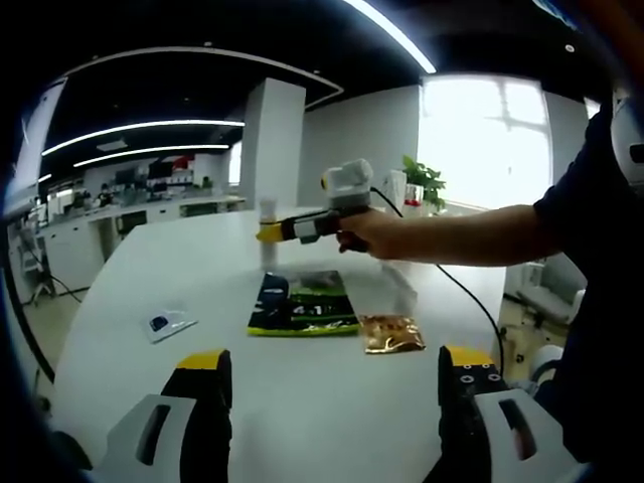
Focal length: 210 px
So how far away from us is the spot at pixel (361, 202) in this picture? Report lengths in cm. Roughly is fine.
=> Looks like 31 centimetres.
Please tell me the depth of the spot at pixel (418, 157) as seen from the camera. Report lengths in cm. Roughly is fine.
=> Maybe 227 centimetres.
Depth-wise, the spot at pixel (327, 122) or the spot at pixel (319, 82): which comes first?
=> The spot at pixel (319, 82) is the nearer one.
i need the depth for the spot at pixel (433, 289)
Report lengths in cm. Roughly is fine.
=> Maybe 32 centimetres.
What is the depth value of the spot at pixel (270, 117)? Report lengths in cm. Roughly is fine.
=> The spot at pixel (270, 117) sits about 237 centimetres away.
